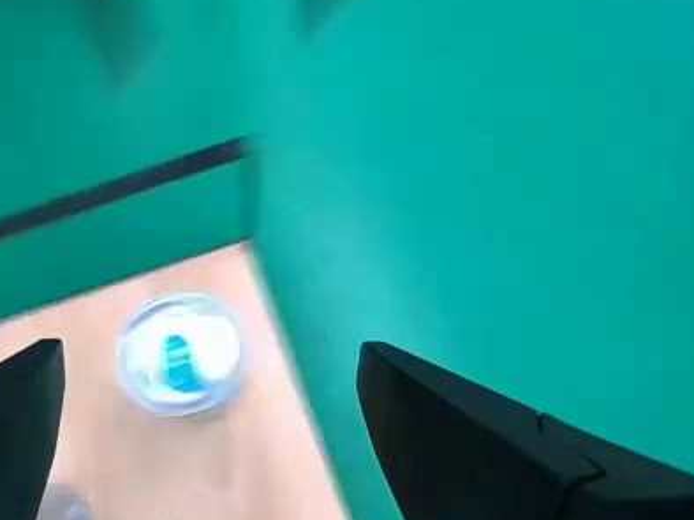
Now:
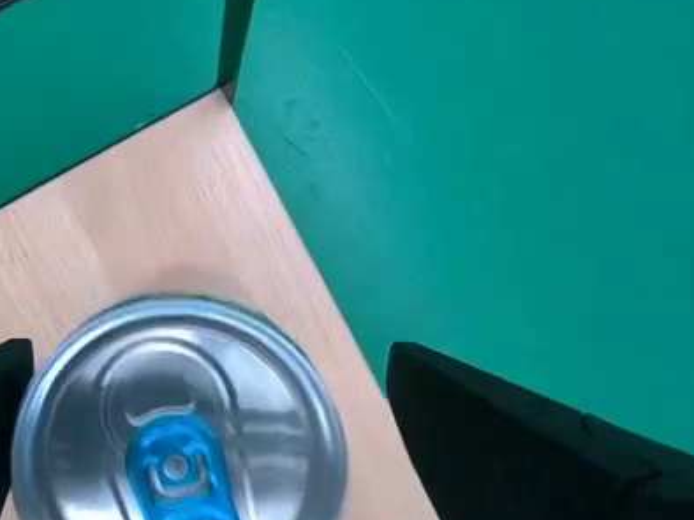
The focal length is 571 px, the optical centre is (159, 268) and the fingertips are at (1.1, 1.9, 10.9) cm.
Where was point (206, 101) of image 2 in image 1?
[238, 246]
